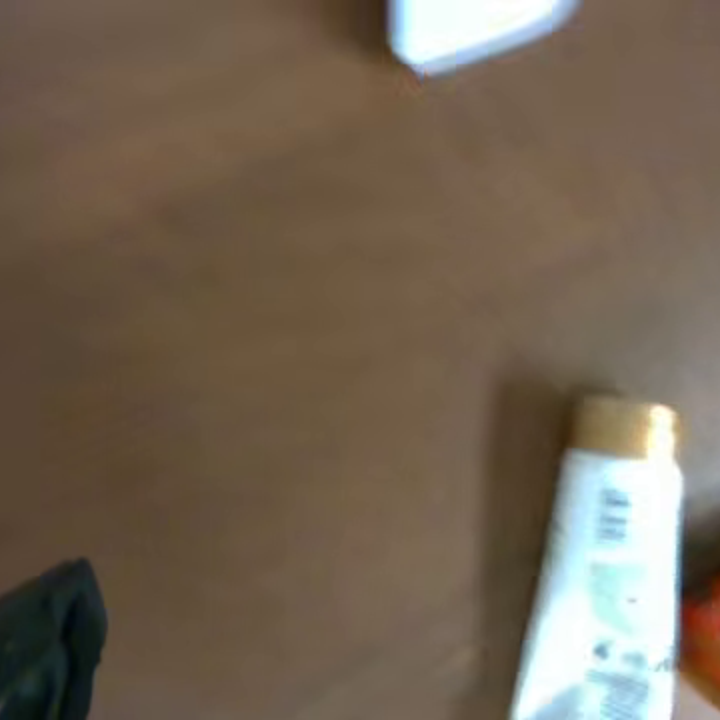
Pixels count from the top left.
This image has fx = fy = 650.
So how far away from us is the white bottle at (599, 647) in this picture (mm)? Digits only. 292
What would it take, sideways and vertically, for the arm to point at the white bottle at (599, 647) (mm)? 79 to the right, 172 down
